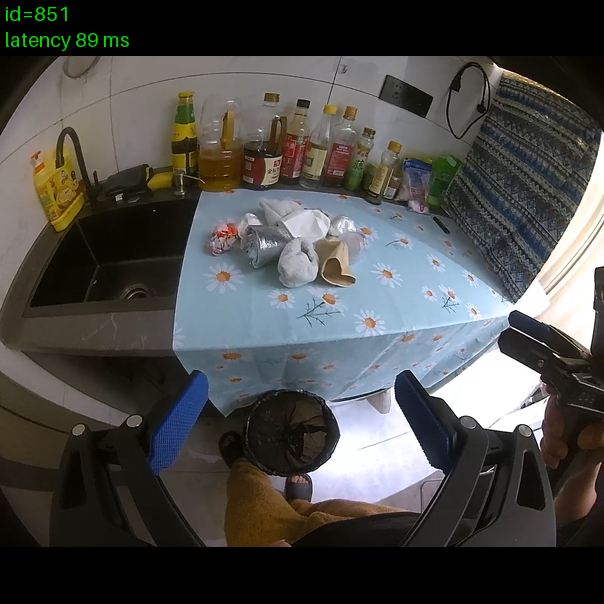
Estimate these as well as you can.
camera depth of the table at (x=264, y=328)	32 cm
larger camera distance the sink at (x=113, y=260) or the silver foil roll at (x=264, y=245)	the sink
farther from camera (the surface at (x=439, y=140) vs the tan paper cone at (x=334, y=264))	the surface at (x=439, y=140)
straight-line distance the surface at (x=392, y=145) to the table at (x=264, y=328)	55 cm
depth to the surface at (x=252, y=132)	44 cm
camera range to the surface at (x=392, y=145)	47 cm
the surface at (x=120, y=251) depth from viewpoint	52 cm
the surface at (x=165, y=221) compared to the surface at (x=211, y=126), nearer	the surface at (x=211, y=126)
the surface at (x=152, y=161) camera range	46 cm
